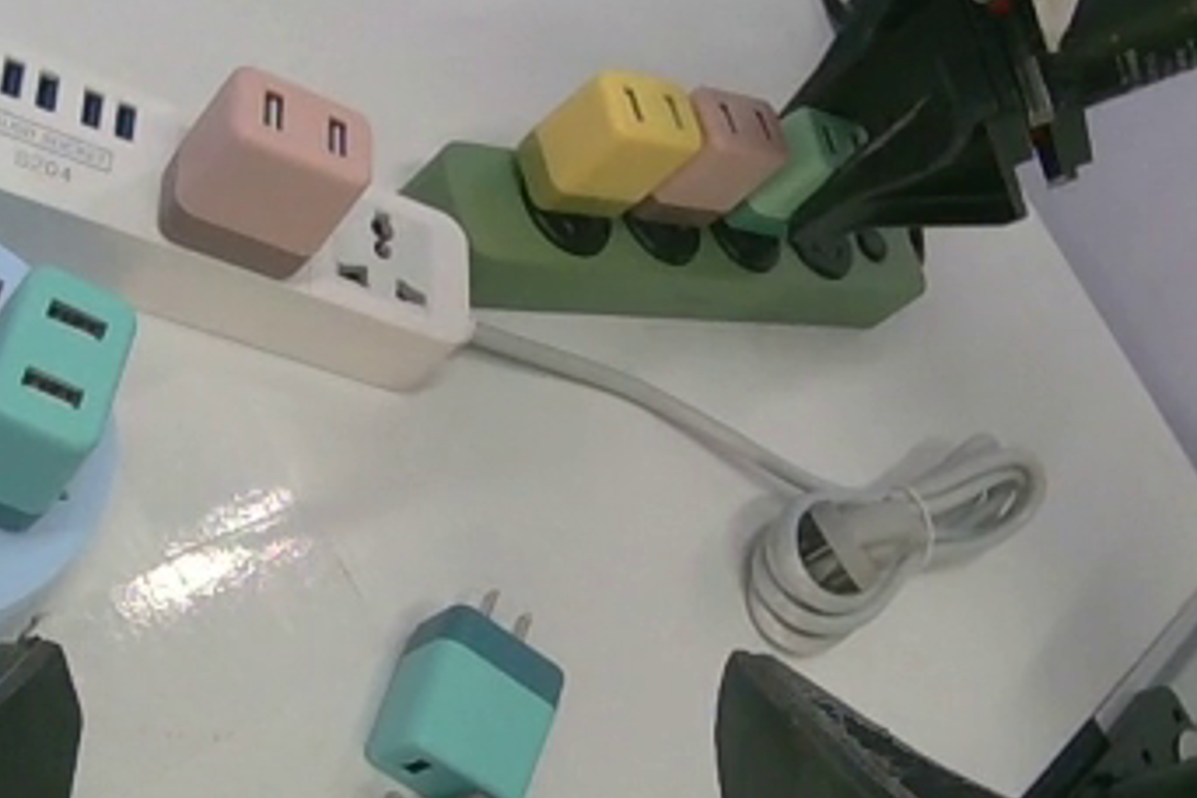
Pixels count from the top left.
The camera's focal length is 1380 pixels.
As seen in the frame, should the teal plug near (470, 705) be carried up or down to reach the yellow cube near (617, 138)? Answer: up
In camera-relative terms, what left/right, up/down and forward/back movement carries the teal plug near (470, 705) to the position of the white power strip near (50, 155)? (in cm) Positive means left and down and forward. Answer: (+10.7, -14.1, -1.4)
In the wrist camera image, does the white power strip near (50, 155) need to be moved right or left to be at the yellow cube near (617, 138)? Answer: right
Is the width of the yellow cube near (617, 138) larger than 2.4 centimetres? Answer: yes
